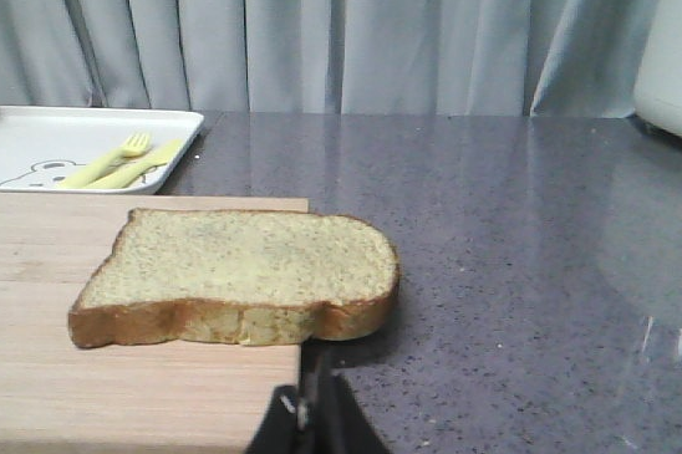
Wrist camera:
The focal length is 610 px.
does the gripper need to shift left to line up with the bread at (x=245, y=276)
=> Yes
What is the projected distance from the fingertips to the cutting board at (x=4, y=397) along the approach direction?
=> Estimated 9.4 centimeters.
How far forward must the end effector still travel before its fingertips draw even with the bread at (x=245, y=276)?
=> About 15.8 centimeters, forward only.
teleop check: sideways distance from claw to the cutting board at (x=4, y=397)?
=> Estimate: 11.2 centimeters to the left.
